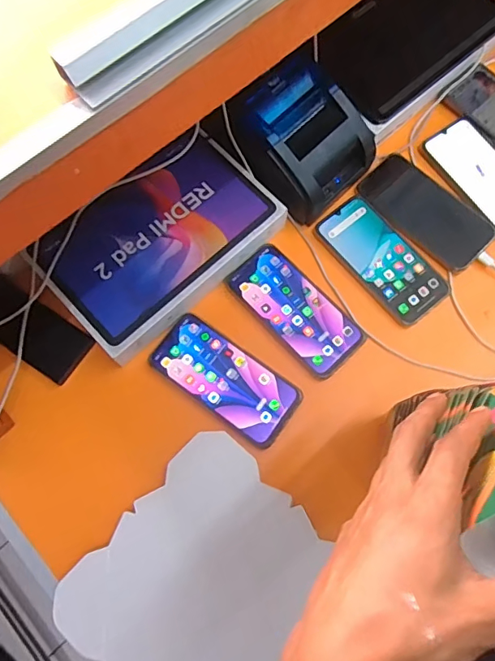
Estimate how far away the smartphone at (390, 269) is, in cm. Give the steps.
Edge pixels: (332, 212), (430, 310)
True size parallel to the image plane ≈ 16.9 cm
Apparent size = sqrt((430 - 332)^2 + (310 - 212)^2) = 139 px
Focal length ≈ 470 px
Depth = focal length * true size / apparent size = 470 * 16.9 / 139 = 57.1 cm
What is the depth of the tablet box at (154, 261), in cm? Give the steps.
Edge pixels: (72, 315), (242, 168)
True size parallel to the image plane ≈ 26.5 cm
Apparent size = sqrt((242 - 72)^2 + (315 - 168)^2) = 225 px
Depth = focal length * true size / apparent size = 470 * 26.5 / 225 = 55.4 cm
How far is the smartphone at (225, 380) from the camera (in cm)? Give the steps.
Edge pixels: (165, 335), (284, 424)
True size parallel to the image plane ≈ 16.8 cm
Apparent size = sqrt((284 - 165)^2 + (424 - 335)^2) = 149 px
Depth = focal length * true size / apparent size = 470 * 16.8 / 149 = 53.0 cm
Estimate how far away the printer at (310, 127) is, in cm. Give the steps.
Edge pixels: (257, 81), (343, 192)
True size parallel to the image plane ≈ 16.9 cm
Apparent size = sqrt((343 - 257)^2 + (192 - 81)^2) = 140 px
Depth = focal length * true size / apparent size = 470 * 16.9 / 140 = 56.7 cm
